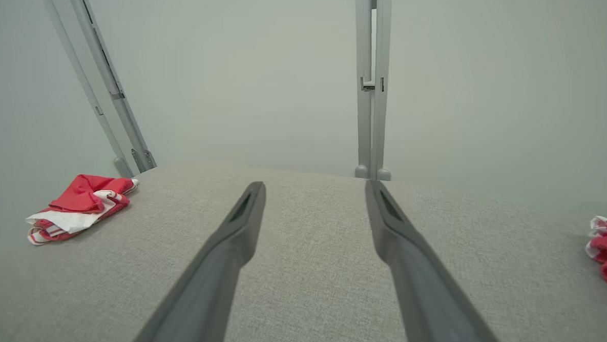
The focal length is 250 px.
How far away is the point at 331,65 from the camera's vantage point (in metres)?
0.676

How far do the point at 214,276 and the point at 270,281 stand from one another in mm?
240

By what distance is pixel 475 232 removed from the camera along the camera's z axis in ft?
1.055

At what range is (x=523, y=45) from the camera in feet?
1.609

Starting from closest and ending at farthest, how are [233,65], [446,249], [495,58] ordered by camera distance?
[446,249]
[495,58]
[233,65]

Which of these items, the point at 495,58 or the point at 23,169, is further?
the point at 23,169

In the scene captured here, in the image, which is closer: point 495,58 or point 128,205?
point 128,205

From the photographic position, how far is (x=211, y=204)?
17.46 inches

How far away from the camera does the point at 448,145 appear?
0.642 metres

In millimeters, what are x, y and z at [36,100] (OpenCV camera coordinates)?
(-884, -234, 808)

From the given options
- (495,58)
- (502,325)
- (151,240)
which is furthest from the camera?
(495,58)

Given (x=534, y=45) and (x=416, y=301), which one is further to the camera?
(x=534, y=45)

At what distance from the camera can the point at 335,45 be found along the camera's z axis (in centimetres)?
64.8

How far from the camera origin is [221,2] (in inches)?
28.03

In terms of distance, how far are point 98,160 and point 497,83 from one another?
4.400 ft

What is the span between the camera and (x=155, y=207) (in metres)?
0.460

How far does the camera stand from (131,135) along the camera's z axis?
1.129 meters

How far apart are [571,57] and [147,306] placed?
2.695ft

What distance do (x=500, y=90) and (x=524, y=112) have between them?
0.074m

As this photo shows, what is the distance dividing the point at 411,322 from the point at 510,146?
70.4 cm

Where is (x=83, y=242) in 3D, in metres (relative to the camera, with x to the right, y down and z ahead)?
(-0.352, 0.114, 0.401)

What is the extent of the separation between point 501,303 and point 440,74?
50.5cm

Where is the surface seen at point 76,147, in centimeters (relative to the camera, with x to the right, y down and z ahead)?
(-84.8, -8.6, 93.3)
